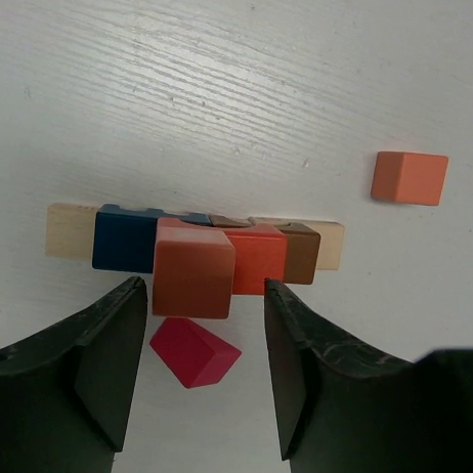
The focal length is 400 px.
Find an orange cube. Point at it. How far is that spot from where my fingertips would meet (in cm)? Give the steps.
Where the fingertips would meet: at (204, 287), depth ≈ 14.9 cm
Orange cube: at (406, 177), depth ≈ 23.3 cm
Forward = object depth − fingertip depth = 23.3 − 14.9 = 8.4 cm
Right of the fingertips ≈ 11.5 cm
Down from the fingertips ≈ -5.5 cm
Total distance = √(forward² + right² + down²) = √(8.4² + 11.5² + (-5.5)²) = 15.3 cm
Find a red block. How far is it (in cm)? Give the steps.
Position in the image: (198, 356)
Edges: (157, 329), (222, 376)
Span in pixels = √((222 − 157)² + (376 − 329)²) = 80 px
Physical span ≈ 5.4 cm
Depth = focal length × physical span / span in pixels = 400 × 5.4 / 80 = 27.0 cm
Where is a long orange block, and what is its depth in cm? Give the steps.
Position in the image: (261, 244)
Edges: (253, 226), (261, 294)
Span in pixels = √((261 − 253)² + (294 − 226)²) = 68 px
Physical span ≈ 3.2 cm
Depth = focal length × physical span / span in pixels = 400 × 3.2 / 68 = 18.8 cm
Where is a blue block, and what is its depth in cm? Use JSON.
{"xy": [125, 232], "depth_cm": 20.3}
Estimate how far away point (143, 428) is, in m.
0.284
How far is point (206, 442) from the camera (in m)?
0.294
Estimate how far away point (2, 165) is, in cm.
22.9
